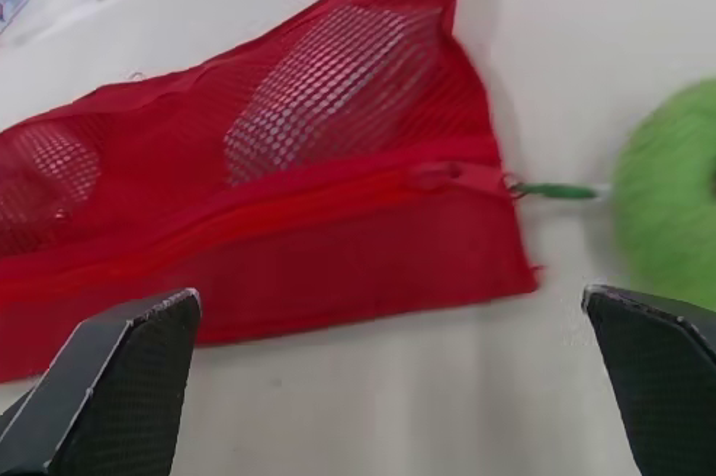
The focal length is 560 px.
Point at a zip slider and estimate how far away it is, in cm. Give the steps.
Position in the image: (436, 174)
Opposite edges: (410, 173), (505, 181)
Apparent size = sqrt((505 - 410)^2 + (181 - 173)^2) = 95 px
Real size: about 2.7 cm
Depth = focal length * real size / apparent size = 560 * 2.7 / 95 = 15.9 cm
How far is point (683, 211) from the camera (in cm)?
13.3
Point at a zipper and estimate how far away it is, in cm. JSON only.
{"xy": [333, 202], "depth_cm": 16.8}
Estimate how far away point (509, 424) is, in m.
0.129
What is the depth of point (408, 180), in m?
0.161
